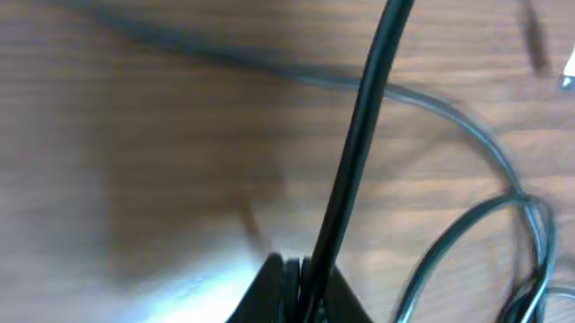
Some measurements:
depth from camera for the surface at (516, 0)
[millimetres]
147 mm

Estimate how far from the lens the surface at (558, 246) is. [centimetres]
16.7 cm

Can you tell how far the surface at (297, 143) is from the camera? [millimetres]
125 mm

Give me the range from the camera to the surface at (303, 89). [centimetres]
12.4 cm

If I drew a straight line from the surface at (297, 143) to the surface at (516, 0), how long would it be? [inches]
5.1 in

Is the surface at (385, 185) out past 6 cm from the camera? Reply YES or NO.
YES

